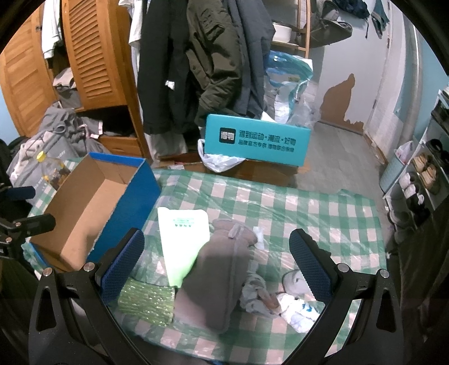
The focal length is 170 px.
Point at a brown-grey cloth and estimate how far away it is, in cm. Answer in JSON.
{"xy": [221, 272], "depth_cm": 26.3}
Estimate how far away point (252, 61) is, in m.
0.412
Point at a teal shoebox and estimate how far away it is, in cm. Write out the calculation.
Location: (255, 140)
Edges: (253, 160), (259, 119)
Apparent size = √((259 − 253)² + (160 − 119)²) = 41 px
Actual size ≈ 13.5 cm
Distance = focal length × actual size / apparent size = 170 × 13.5 / 41 = 56.0 cm
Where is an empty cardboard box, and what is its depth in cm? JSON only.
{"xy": [84, 213], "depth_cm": 38.1}
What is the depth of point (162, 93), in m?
0.560
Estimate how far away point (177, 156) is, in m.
0.884
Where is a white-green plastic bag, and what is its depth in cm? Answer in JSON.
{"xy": [182, 233], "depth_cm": 34.8}
